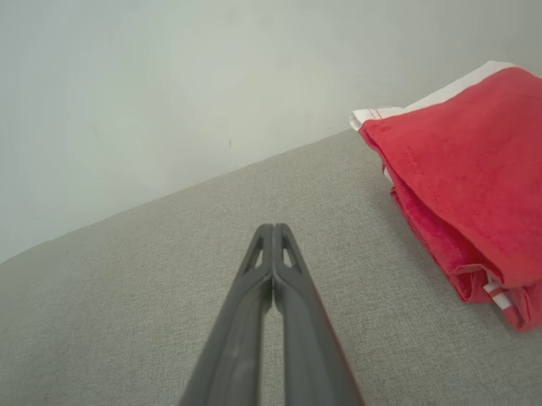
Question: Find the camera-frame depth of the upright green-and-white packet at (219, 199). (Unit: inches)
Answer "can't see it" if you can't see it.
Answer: can't see it

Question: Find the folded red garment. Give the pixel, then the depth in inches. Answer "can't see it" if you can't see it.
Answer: (503, 180), 6.1 in

